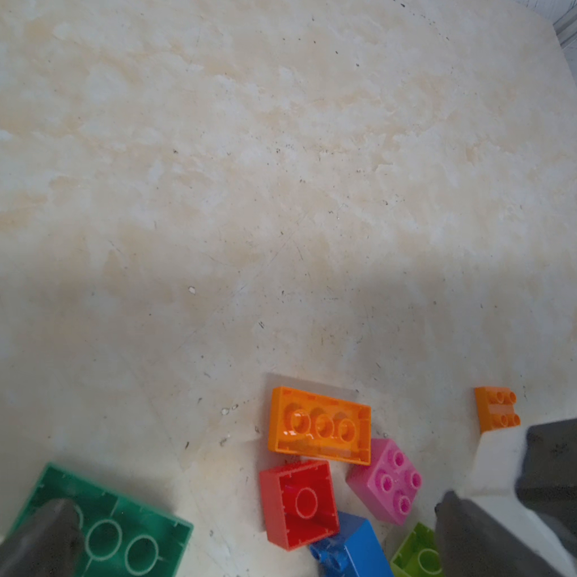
- How big is the gap between the gripper tips and the orange brick seen at <316, 425>?
A: 11.9cm
B: 21.7cm
C: 72.2cm
D: 39.6cm
- A
- Horizontally speaking, is the pink brick seen at <384, 484> right of the tool tip?
A: No
B: Yes
- B
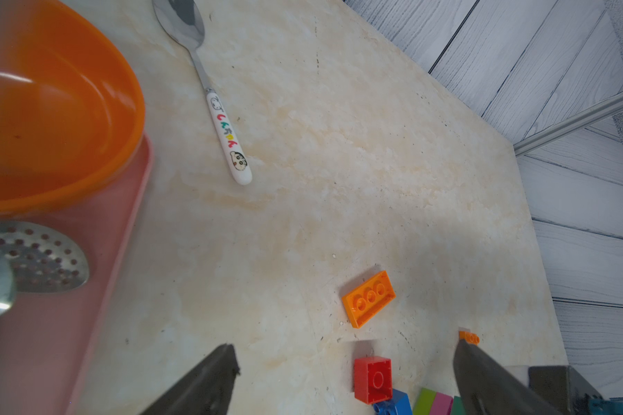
- How big is the gap between the gripper tips and the green brick seen at <425, 399>?
A: 12.4cm
B: 43.8cm
C: 23.3cm
D: 82.3cm
- C
- Horizontally speaking, is the orange bowl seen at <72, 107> right of the tool tip?
A: Yes
B: No
- B
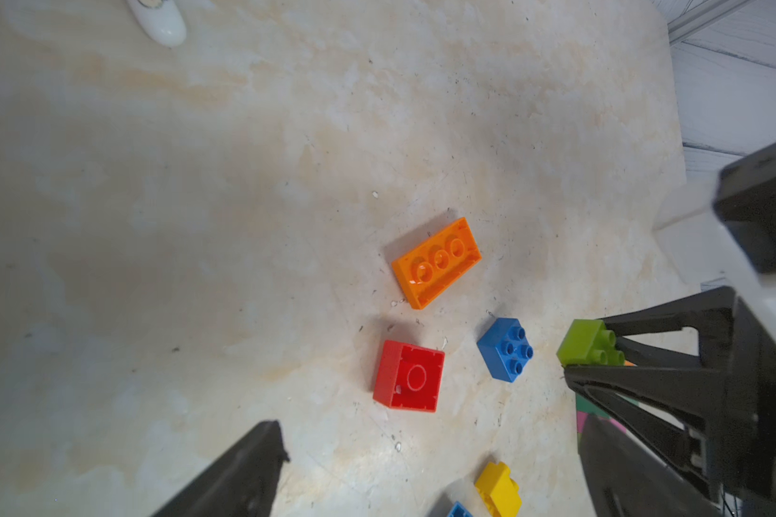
- How big is the gap between the gripper tips and the blue brick seen at <507, 352>?
A: 27.8cm
B: 13.7cm
C: 56.5cm
- B
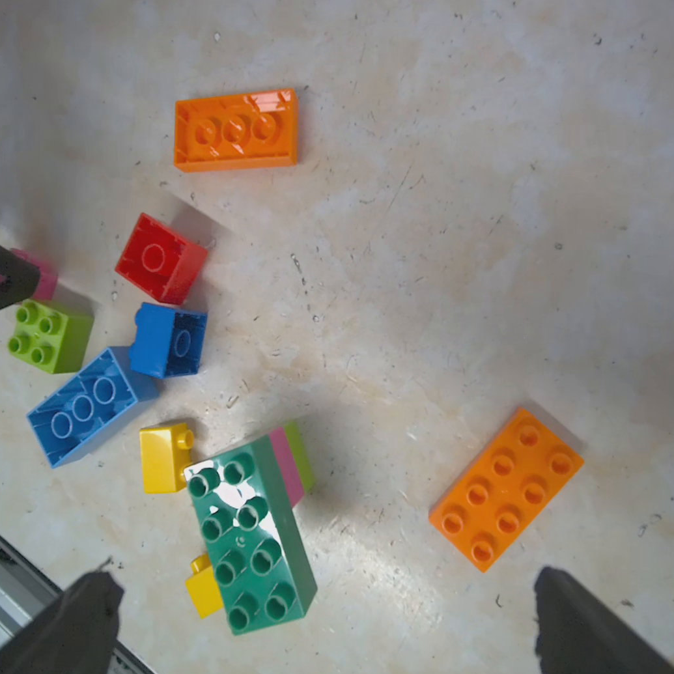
- How big is the gap between the gripper tips and the studs-up orange long brick seen at <528, 463>?
A: 4.7cm
B: 7.6cm
C: 12.4cm
D: 20.1cm
- C
